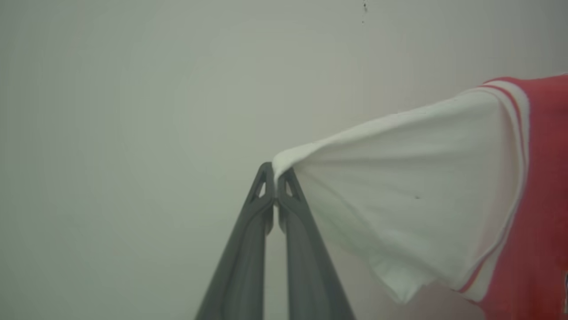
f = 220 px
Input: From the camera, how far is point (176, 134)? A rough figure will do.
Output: Roughly 0.38 metres.
